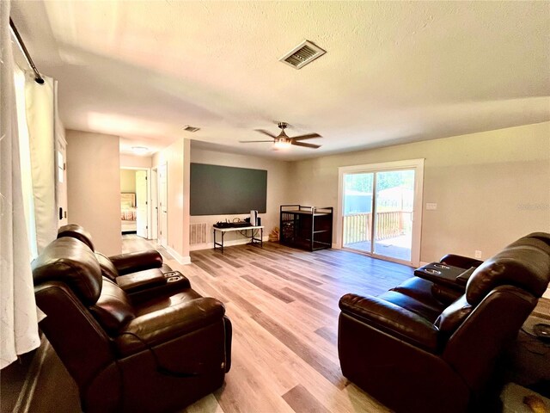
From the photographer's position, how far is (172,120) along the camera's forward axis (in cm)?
328

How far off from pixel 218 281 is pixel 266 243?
9.49ft

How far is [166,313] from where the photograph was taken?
1.32 meters

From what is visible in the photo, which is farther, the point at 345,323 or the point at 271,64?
the point at 271,64

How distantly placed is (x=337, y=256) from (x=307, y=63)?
4069 millimetres

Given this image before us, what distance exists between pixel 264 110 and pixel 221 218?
3.57 metres

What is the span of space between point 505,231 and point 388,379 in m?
3.52

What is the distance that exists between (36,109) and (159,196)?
4.48m

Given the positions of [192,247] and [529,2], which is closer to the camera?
[529,2]

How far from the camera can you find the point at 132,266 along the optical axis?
2344 mm

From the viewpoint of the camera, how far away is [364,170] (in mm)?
5238

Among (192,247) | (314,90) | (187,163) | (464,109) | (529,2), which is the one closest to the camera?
(529,2)

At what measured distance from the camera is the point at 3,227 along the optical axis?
84cm

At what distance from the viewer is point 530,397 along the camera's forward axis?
1.17 meters

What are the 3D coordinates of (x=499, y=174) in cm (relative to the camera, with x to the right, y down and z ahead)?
(337, -48, 352)

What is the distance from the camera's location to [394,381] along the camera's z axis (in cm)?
136

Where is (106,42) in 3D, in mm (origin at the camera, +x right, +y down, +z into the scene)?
(-1164, -1128, 1614)

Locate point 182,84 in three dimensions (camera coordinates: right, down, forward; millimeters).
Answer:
(-874, -1151, 2217)

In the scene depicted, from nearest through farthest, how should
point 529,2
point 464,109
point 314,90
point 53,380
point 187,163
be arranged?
point 529,2 < point 53,380 < point 314,90 < point 464,109 < point 187,163

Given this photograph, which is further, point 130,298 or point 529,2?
point 130,298

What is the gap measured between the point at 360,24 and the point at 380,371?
2.09m

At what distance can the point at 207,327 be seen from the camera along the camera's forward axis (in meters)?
1.39

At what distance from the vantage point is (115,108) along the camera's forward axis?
9.45 feet
